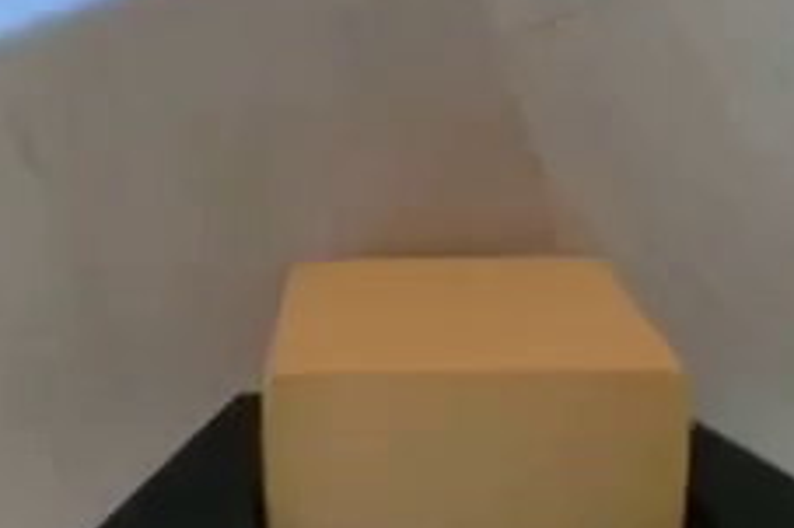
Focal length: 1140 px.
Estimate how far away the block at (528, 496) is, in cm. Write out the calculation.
True span ≈ 3.0 cm
Endpoints: (267, 496), (683, 496)
Apparent span = 683 - 267 = 416 px
Distance = focal length × true span / apparent span = 1140 × 3.0 / 416 = 8.2 cm
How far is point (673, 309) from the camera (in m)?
0.11
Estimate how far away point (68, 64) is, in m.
0.11
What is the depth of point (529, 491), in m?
0.08
